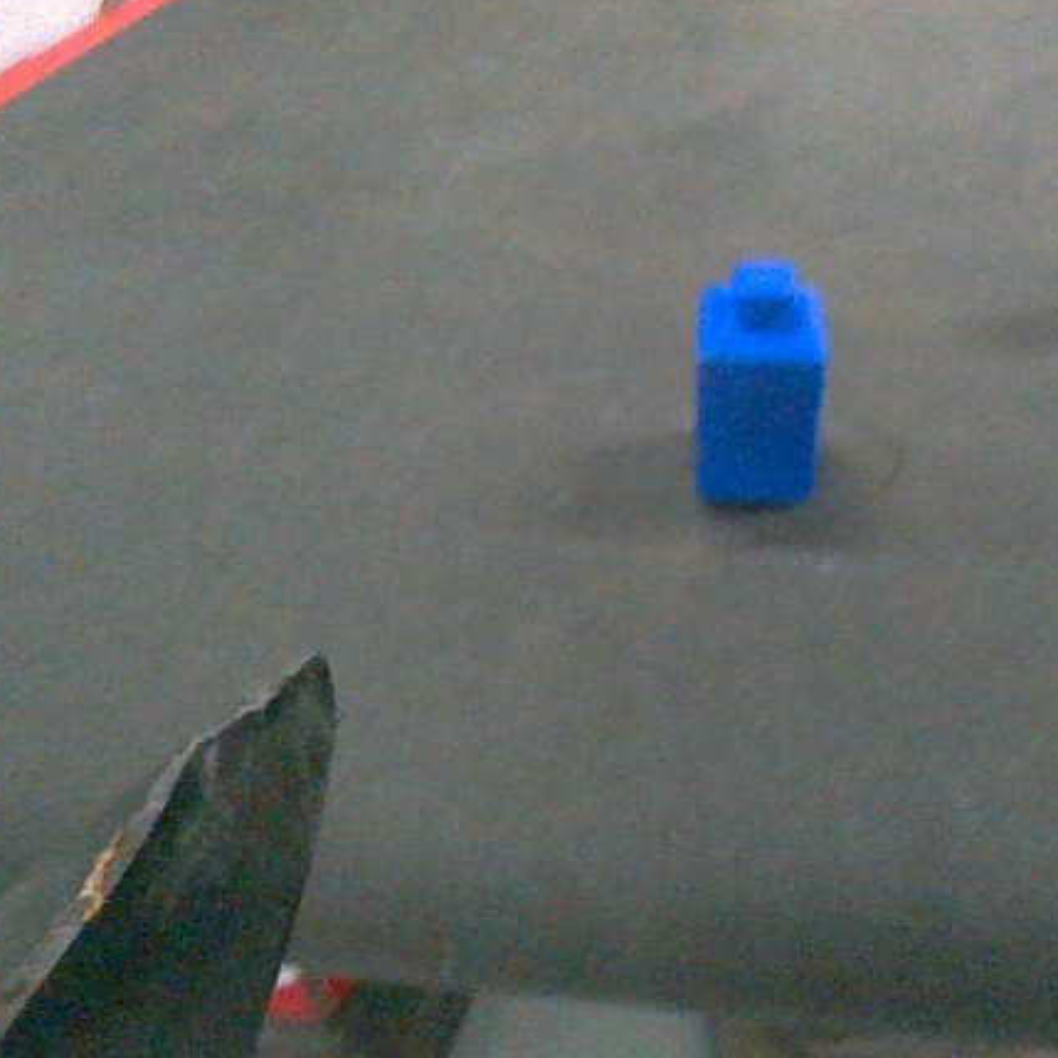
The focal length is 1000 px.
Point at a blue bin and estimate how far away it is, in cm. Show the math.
Position in the image: (760, 319)
Edges: (696, 384), (822, 384)
Size in pixels = 822 - 696 = 126 px
Actual size ≈ 4.4 cm
Distance from the camera = focal length · actual size / size in pixels = 1000 · 4.4 / 126 = 34.9 cm
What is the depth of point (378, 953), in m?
0.281
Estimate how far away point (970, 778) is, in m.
0.302
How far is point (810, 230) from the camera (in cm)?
55.8
